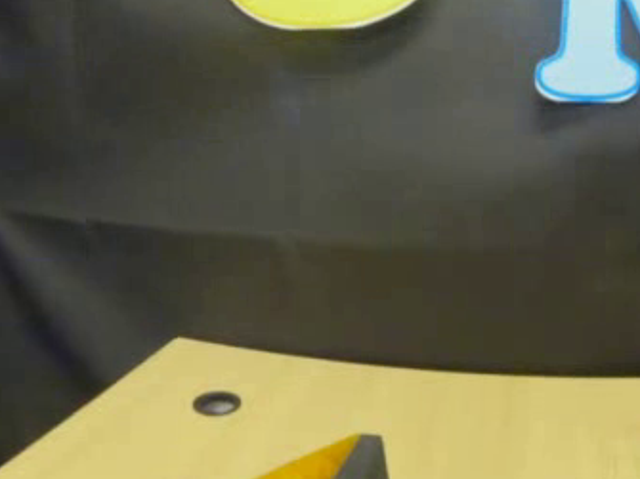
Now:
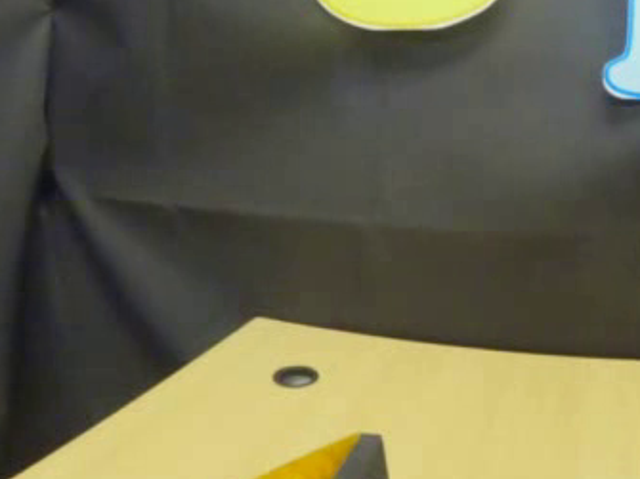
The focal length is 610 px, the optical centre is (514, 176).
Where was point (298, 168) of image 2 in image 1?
[212, 180]
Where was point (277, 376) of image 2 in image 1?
[199, 403]
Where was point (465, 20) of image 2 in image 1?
[386, 17]
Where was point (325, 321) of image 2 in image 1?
[248, 342]
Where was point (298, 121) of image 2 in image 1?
[211, 128]
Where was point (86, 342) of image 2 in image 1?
[7, 365]
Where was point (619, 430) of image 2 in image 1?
[564, 448]
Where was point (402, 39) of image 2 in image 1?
[321, 39]
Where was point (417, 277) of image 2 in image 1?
[340, 295]
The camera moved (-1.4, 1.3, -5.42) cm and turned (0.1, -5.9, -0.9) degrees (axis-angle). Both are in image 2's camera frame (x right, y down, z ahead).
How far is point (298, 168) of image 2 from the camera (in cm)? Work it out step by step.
In image 1: (212, 180)
Lens distortion: too large to triangulate
Estimated depth ≈ 82.0 cm
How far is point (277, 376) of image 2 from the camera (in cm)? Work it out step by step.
In image 1: (199, 403)
Lens distortion: too large to triangulate
Estimated depth ≈ 70.7 cm
